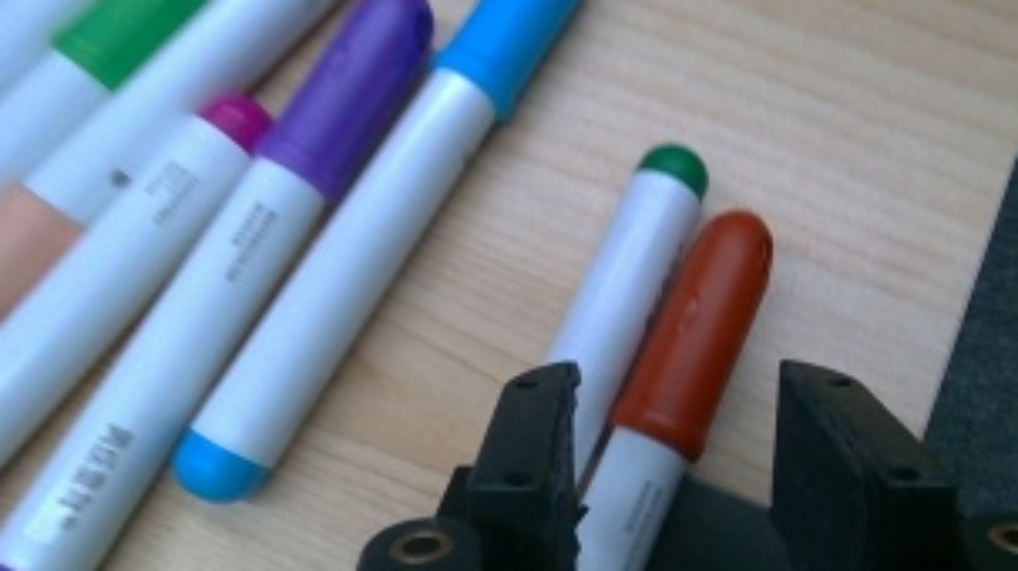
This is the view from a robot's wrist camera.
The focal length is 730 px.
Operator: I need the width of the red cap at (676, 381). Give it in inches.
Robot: around 0.7 inches
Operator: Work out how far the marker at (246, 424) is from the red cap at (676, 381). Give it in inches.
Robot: around 3.0 inches
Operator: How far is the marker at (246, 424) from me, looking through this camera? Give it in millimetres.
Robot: around 126 millimetres
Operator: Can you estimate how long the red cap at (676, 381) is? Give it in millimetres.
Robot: around 47 millimetres
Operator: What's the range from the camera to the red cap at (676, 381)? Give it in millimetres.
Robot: around 131 millimetres
